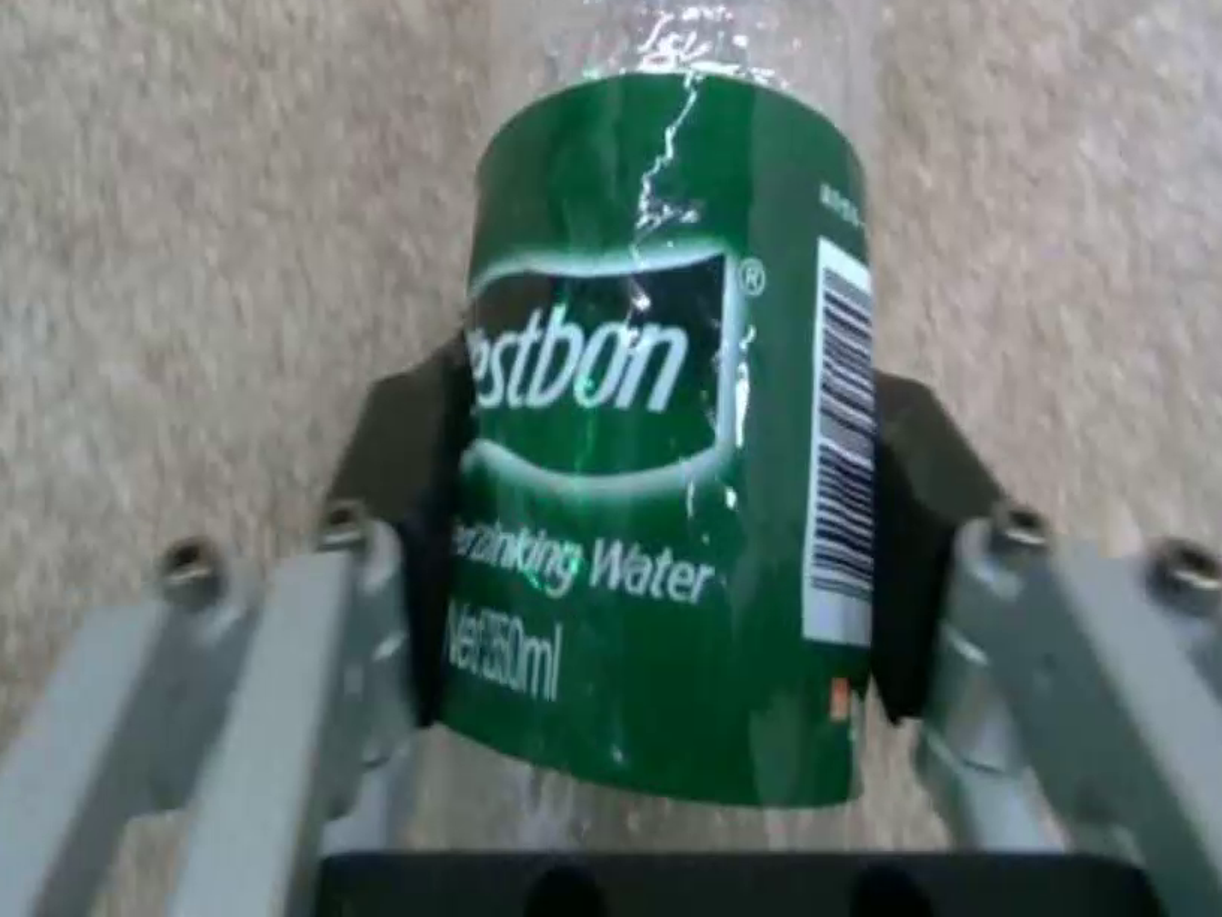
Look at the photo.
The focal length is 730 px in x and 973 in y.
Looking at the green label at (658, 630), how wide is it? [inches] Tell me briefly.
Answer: Just about 2.0 inches.
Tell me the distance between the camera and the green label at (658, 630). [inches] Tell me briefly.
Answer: The depth is 3.2 inches.
